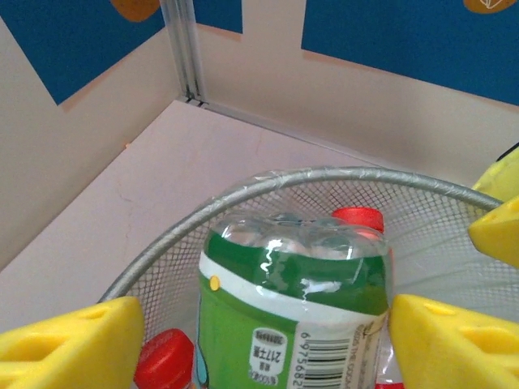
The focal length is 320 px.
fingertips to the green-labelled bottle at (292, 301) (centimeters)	1.6
